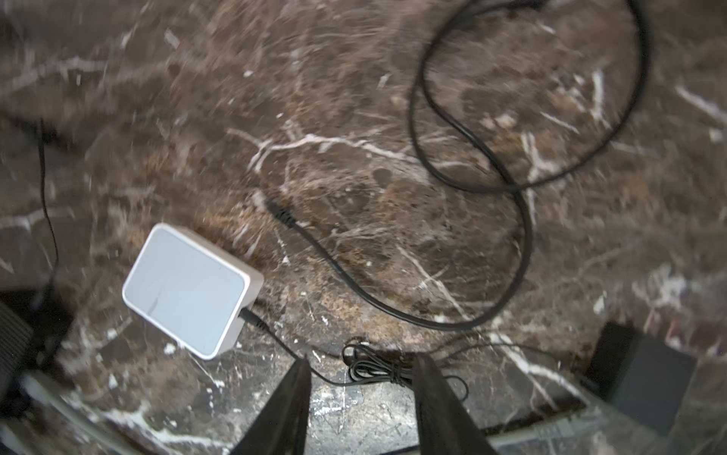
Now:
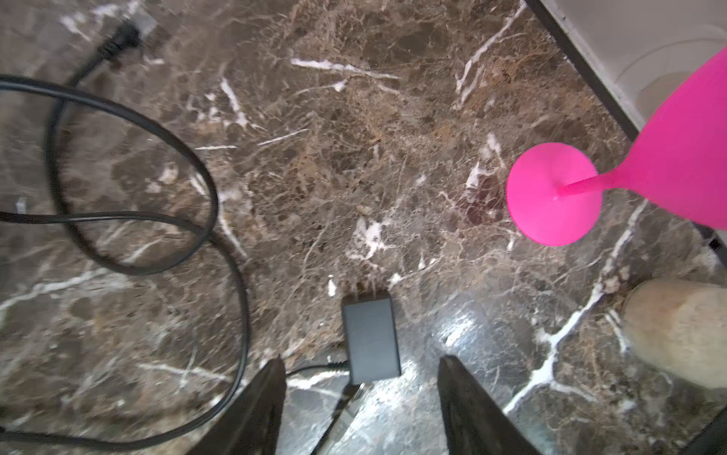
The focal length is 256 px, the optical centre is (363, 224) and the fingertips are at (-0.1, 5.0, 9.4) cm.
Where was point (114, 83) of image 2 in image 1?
[501, 28]
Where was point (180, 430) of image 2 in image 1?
[402, 315]
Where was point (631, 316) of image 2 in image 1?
out of view
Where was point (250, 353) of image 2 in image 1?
[496, 306]
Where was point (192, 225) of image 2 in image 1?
[504, 171]
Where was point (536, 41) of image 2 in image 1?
out of view
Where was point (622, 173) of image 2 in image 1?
out of view
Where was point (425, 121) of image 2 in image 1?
out of view
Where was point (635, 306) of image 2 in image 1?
out of view
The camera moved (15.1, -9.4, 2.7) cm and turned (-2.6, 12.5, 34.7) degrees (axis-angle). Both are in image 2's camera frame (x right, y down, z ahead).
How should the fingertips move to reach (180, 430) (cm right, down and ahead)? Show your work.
Same point in image 1: (402, 315)
Lens distortion: small
Without the rotation = (402, 315) rotated by (2.6, -12.5, -34.7) degrees = (389, 280)
Shift in x = 389 - 180 = 209 px
Pixels from centre = 389 - 363 = 26 px
Depth = (focal length * move right - pixels from centre * move ahead) / shift = (256 * 15.1 - 26 * 2.7) / 209 = (3865.6 - 70.2) / 209 = 3795.4 / 209 = 18.2 cm
Right of the camera: about -13.1 cm
Down from the camera: about 13.8 cm
From the fingertips = (right, down, depth) - fingertips = (-13.1, 13.8, 18.2) - (-0.1, 5.0, 9.4) = (-13.0, 8.8, 8.8) cm
Between the fingers? no
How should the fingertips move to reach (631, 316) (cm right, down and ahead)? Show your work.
Same point in image 1: out of view, so can't triangulate
Depth by eye: about 18.7 cm
Right of the camera: about 19.7 cm
Down from the camera: about 6.3 cm
From the fingertips = (right, down, depth) - fingertips = (19.7, 6.3, 18.7) - (-0.1, 5.0, 9.4) = (19.8, 1.3, 9.3) cm
Between the fingers? no
